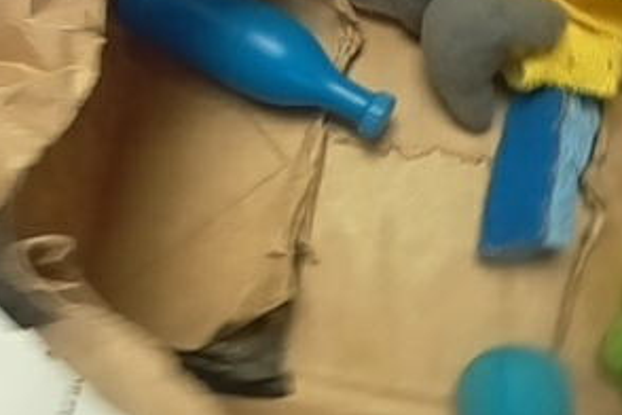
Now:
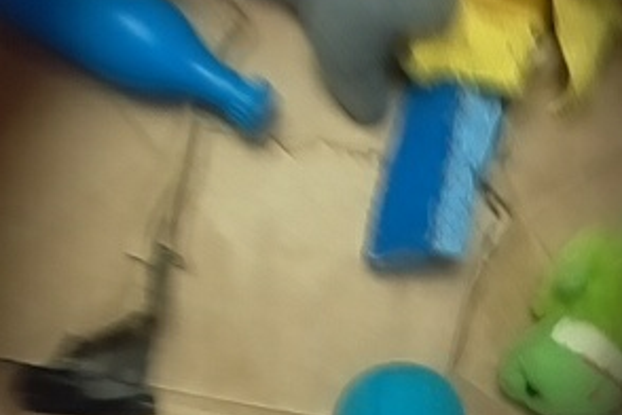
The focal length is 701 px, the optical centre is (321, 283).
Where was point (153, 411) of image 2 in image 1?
[292, 390]
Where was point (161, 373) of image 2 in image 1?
[296, 357]
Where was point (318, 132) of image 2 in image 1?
[434, 141]
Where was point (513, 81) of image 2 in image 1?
[612, 93]
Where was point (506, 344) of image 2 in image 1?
[606, 326]
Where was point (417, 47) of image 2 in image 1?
[528, 64]
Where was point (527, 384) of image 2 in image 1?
out of view
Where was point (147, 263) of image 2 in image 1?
[289, 258]
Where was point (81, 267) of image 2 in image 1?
[221, 264]
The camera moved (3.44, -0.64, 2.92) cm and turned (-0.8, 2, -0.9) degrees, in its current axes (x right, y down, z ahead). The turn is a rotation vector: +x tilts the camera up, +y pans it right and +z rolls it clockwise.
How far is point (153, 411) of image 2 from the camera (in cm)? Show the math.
In image 1: (292, 390)
Lens distortion: small
With the camera's turn undone = (292, 390) rotated by (0.8, -2, 0.9) degrees = (266, 380)
Parallax in x = 266 − 153 = 113 px
Pixels from centre = 266 − 321 = -55 px
Depth = (focal length × move right − pixels from centre × move ahead) / parallax = (701 × 3.44 − (-55) × 2.92) / 113 = (2411.44 − (-160.6)) / 113 = 2572.04 / 113 = 22.8 cm
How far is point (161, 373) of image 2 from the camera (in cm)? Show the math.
In image 1: (296, 357)
Lens distortion: small
With the camera's turn undone = (296, 357) rotated by (0.8, -2, 0.9) degrees = (270, 347)
Parallax in x = 270 − 161 = 109 px
Pixels from centre = 270 − 321 = -51 px
Depth = (focal length × move right − pixels from centre × move ahead) / parallax = (701 × 3.44 − (-51) × 2.92) / 109 = (2411.44 − (-148.92)) / 109 = 2560.36 / 109 = 23.5 cm
